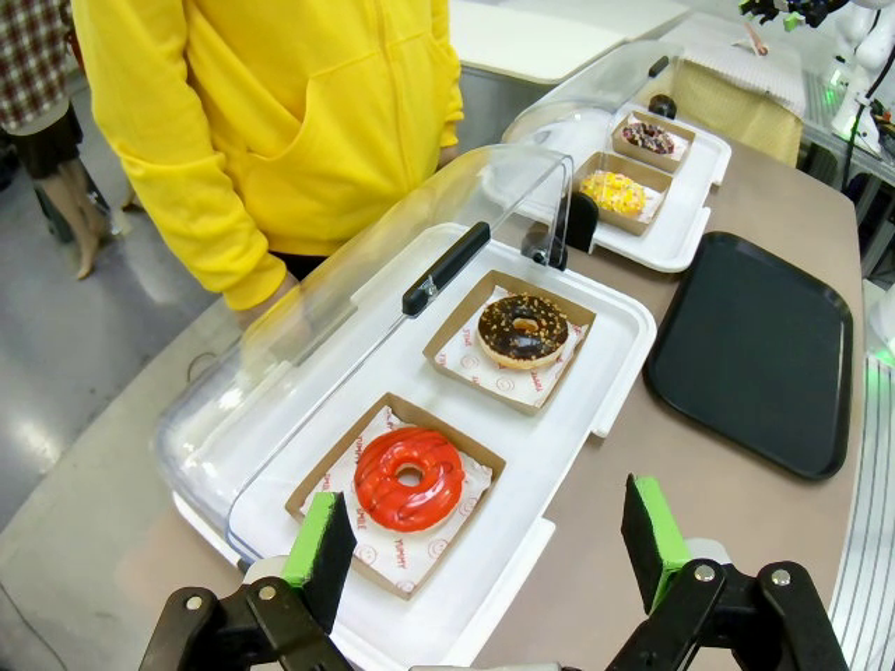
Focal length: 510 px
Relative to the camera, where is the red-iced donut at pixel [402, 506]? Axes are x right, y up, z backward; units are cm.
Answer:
(-3.6, -12.9, -38.4)
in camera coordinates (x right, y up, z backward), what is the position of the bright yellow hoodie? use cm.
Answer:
(-18.5, 23.0, -47.1)
